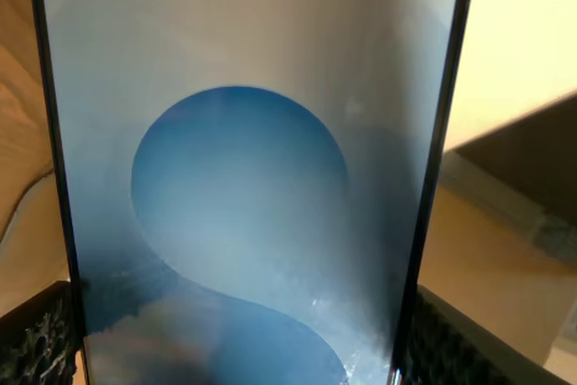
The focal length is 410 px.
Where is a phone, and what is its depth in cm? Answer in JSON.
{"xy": [250, 56], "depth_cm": 7.2}
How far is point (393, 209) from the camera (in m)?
0.080
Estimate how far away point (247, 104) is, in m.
0.075
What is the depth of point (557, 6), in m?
0.360
